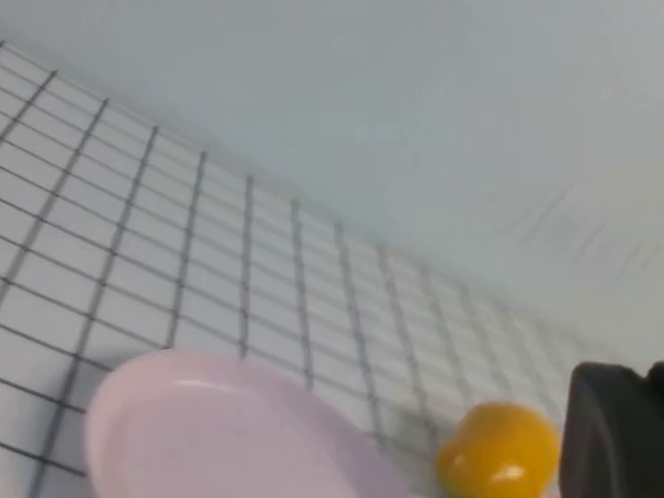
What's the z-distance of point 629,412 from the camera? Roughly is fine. 9 centimeters
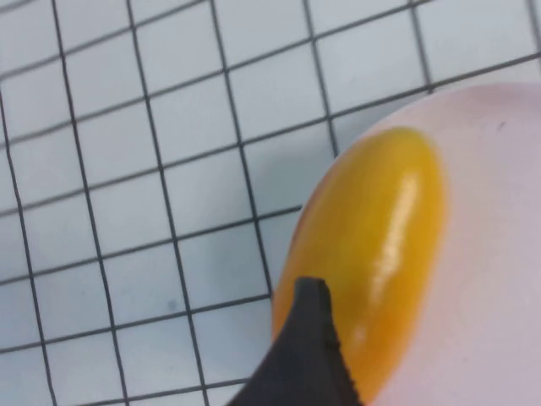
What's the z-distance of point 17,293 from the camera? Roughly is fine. 33 centimeters
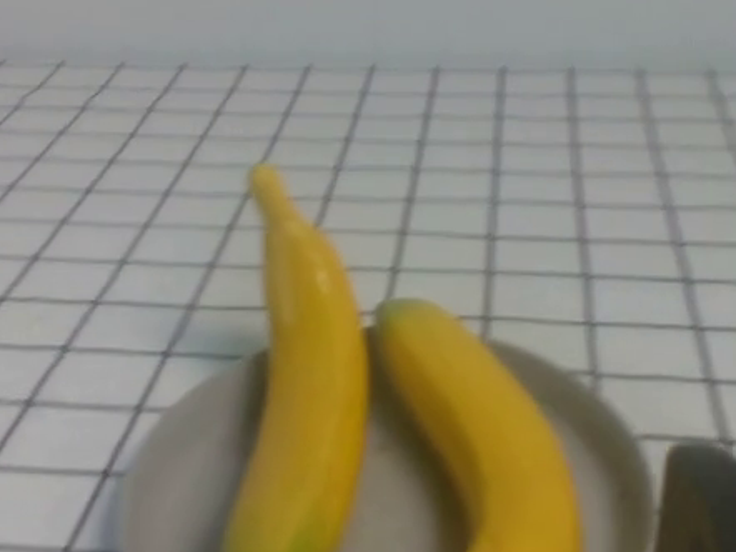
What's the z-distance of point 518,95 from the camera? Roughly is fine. 73 centimeters
